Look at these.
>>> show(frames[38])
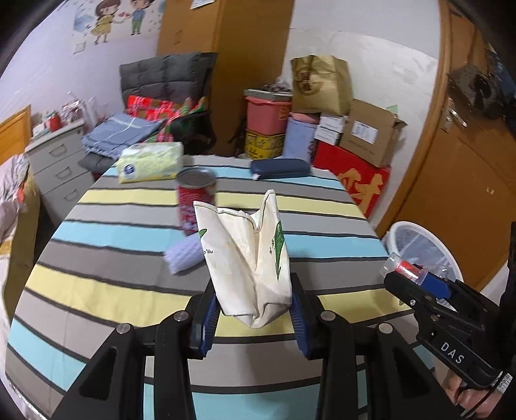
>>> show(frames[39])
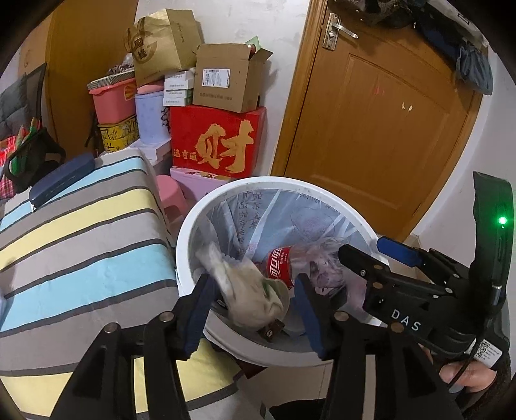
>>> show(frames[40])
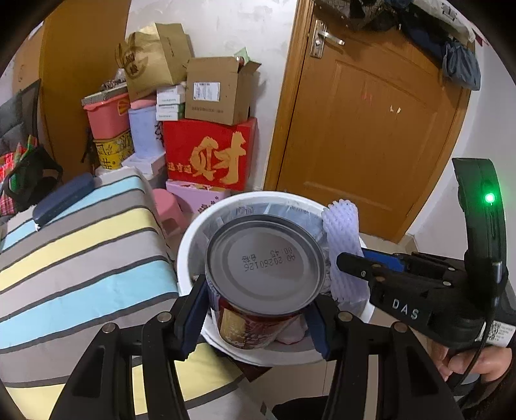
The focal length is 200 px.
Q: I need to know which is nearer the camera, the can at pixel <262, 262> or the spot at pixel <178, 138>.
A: The can at pixel <262, 262>.
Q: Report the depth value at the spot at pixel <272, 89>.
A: 27.2 inches.
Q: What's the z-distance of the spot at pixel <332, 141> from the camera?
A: 30.0 inches.
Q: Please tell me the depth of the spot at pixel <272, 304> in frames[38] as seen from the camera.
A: 4.0 inches.
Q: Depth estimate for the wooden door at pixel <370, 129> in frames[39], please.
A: 25.9 inches.
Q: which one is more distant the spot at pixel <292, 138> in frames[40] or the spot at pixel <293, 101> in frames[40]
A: The spot at pixel <292, 138> in frames[40].
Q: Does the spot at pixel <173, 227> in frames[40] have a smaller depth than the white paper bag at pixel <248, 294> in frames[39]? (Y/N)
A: N.
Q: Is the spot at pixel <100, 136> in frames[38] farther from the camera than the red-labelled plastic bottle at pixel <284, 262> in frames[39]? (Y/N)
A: Y.
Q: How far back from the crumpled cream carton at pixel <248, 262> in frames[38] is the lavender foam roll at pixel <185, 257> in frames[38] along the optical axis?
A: 3.6 inches.
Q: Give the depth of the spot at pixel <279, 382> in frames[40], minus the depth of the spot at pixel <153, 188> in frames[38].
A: 6.1 inches.
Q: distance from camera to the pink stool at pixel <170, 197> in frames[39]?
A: 29.1 inches.
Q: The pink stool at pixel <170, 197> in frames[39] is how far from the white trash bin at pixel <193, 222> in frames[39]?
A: 24.3 inches.
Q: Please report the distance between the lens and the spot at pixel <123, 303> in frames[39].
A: 5.2 inches.
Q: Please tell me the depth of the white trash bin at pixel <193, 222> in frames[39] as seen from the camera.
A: 7.8 inches.
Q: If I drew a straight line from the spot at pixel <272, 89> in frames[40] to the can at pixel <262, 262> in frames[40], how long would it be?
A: 33.6 inches.
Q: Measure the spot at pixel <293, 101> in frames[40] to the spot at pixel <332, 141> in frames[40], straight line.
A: 9.5 inches.
